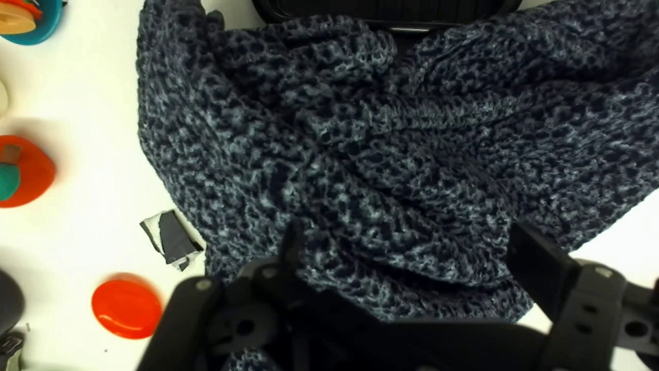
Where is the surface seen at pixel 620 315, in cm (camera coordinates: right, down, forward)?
(6.9, 3.0, 9.0)

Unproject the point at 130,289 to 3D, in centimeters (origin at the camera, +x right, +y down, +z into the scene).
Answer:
(-27.1, 13.9, 50.9)

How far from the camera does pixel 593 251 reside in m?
0.434

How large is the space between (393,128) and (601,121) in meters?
0.173

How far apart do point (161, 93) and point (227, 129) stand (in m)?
0.083

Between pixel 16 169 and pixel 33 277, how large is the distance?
20.0 centimetres

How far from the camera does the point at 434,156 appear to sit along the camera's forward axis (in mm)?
294

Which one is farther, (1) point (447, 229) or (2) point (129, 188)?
(2) point (129, 188)

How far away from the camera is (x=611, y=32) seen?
1.046 feet

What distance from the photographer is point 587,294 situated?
9.8 cm

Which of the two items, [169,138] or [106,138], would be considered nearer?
[169,138]

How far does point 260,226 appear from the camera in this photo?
25.9 cm

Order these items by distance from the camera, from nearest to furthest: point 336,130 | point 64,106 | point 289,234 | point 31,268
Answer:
1. point 289,234
2. point 336,130
3. point 64,106
4. point 31,268

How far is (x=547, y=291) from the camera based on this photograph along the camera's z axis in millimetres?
130

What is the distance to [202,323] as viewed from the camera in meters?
0.092

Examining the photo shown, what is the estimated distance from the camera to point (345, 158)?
0.265 meters

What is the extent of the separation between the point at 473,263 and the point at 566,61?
194 mm

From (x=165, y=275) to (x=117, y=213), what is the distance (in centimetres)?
10.1

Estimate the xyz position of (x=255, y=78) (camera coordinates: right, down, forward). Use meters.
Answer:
(-0.053, -0.076, 0.264)

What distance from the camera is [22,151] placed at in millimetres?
417

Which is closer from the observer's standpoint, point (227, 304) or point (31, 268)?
point (227, 304)

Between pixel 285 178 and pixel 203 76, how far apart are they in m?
0.083

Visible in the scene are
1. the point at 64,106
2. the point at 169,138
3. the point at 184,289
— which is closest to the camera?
the point at 184,289
